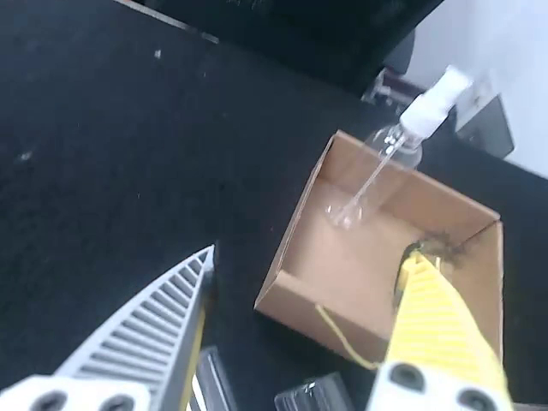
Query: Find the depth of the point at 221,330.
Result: 25.7 cm
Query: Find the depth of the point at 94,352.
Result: 8.0 cm
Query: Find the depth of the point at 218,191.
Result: 31.6 cm
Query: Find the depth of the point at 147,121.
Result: 33.7 cm
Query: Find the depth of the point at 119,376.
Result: 7.6 cm
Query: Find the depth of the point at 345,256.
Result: 31.7 cm
